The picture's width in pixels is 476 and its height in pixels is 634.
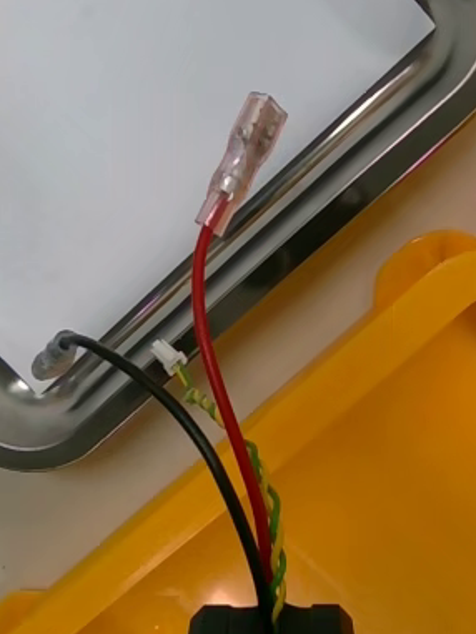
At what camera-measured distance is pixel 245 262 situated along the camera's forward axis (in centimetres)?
23.7

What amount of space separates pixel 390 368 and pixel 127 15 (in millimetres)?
153

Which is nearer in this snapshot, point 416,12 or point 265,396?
point 416,12

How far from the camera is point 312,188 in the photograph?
237mm

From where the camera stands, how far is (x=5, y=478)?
0.30m

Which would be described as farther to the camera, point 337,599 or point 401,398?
point 337,599

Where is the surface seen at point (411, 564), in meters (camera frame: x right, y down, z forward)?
(0.079, 0.112, 0.295)

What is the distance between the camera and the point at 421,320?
0.19 metres

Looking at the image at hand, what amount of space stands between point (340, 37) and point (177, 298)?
0.11 m

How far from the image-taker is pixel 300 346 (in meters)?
0.27

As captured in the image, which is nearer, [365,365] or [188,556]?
[365,365]

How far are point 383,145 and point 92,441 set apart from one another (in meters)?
0.15

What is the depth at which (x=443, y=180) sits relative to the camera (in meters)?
0.25

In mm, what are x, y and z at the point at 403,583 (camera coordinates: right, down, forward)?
(76, 122, 298)

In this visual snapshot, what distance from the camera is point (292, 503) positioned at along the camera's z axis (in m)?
0.29

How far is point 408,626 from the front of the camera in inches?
12.01

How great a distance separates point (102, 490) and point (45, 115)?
0.16 metres
